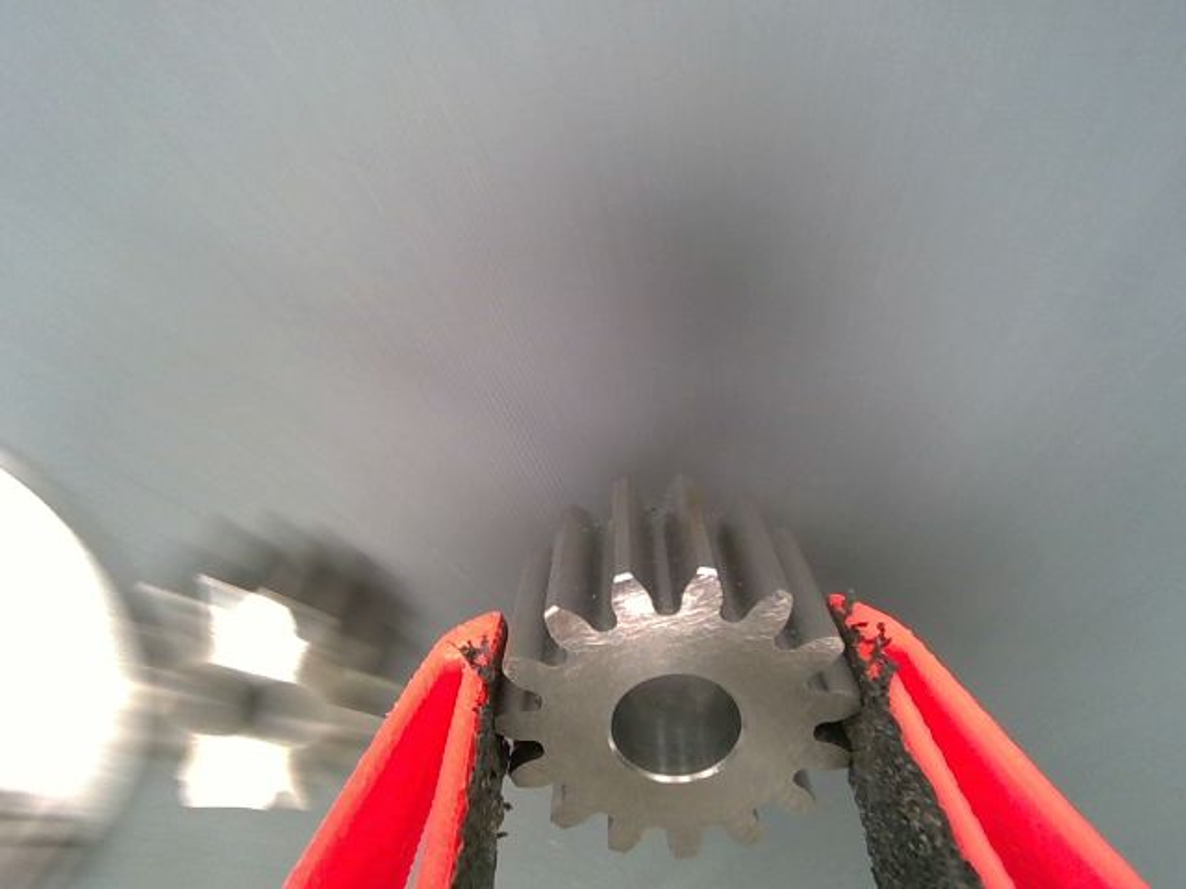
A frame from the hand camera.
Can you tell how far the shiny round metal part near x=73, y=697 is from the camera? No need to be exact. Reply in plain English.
Close to 6 inches.

